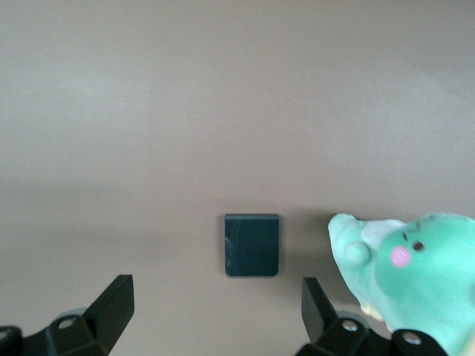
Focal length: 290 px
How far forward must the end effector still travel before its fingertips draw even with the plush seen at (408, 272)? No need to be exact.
Approximately 3 in.

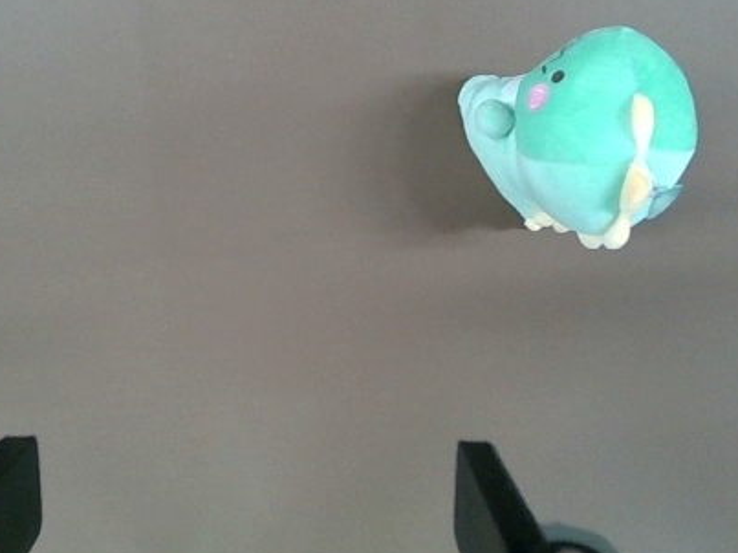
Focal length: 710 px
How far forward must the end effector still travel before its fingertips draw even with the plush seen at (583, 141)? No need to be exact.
Approximately 10 in.

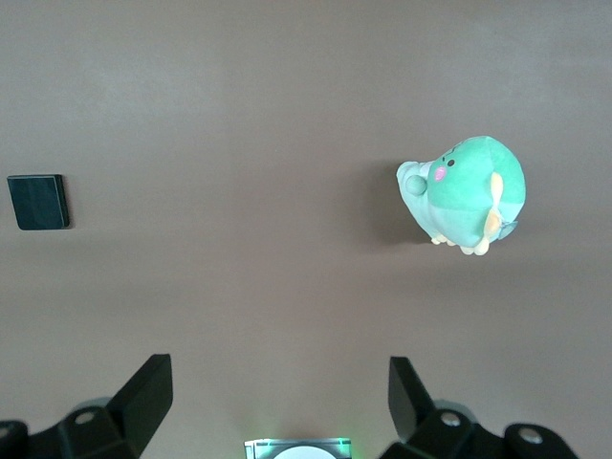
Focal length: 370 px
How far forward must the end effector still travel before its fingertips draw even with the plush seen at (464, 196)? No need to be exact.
Approximately 10 in.

